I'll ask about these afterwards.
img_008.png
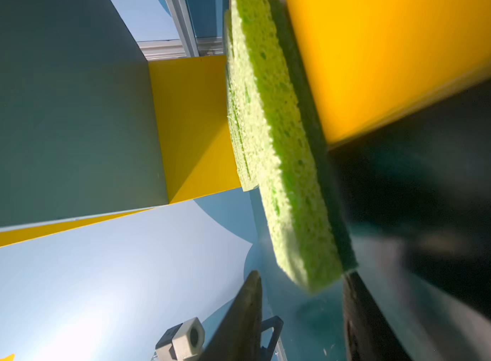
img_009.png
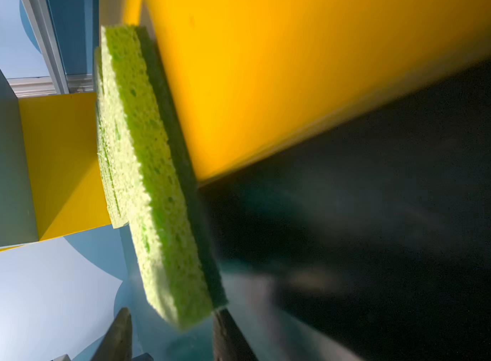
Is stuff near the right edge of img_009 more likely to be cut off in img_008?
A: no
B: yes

B

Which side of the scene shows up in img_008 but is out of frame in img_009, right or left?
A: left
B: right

A

